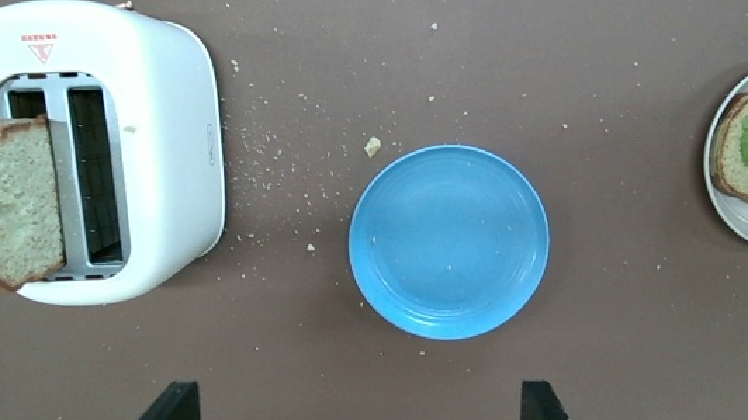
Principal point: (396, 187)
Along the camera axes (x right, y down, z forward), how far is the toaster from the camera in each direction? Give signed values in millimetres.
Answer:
(-190, -73, 374)
